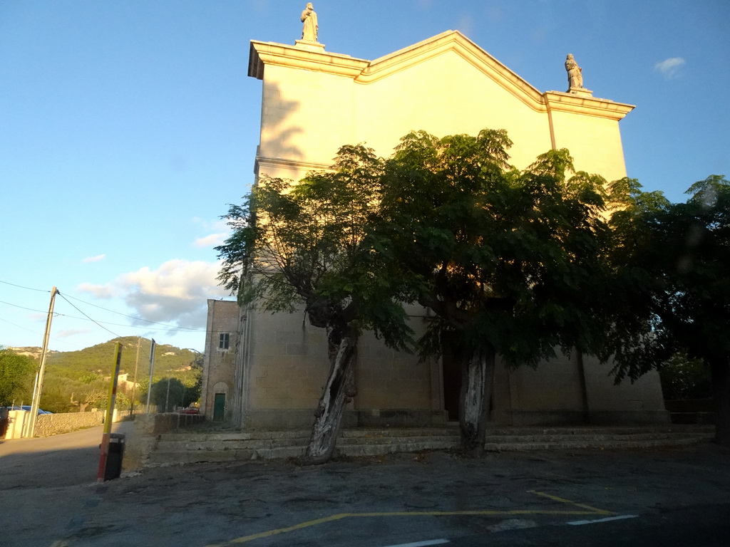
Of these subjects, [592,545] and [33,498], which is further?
[33,498]

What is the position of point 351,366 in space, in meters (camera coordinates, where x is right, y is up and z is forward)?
(-0.30, -2.14, 11.69)

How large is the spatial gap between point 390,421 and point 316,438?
5.81 meters

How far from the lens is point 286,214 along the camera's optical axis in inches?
443

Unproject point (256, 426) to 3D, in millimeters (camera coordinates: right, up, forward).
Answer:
(-3263, -4590, 15273)

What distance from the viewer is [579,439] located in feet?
48.2

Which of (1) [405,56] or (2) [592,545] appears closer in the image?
(2) [592,545]

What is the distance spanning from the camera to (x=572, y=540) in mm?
5574

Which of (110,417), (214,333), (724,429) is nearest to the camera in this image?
(110,417)

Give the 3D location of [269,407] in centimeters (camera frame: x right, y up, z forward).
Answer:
(-294, -412, 1560)

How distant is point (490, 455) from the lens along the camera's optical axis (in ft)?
40.6

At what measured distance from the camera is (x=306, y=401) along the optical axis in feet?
52.4

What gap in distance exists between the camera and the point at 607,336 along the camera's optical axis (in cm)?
1491

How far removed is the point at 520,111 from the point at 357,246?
47.9 ft

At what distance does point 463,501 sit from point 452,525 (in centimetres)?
155

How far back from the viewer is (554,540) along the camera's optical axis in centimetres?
557

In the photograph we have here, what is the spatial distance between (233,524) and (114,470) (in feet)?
17.7

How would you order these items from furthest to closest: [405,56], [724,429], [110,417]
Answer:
[405,56] > [724,429] > [110,417]

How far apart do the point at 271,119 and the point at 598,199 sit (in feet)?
38.5

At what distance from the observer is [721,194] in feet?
43.0

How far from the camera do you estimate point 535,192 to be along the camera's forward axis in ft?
38.9

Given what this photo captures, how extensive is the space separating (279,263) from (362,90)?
11543mm

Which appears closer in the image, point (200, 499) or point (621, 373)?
point (200, 499)
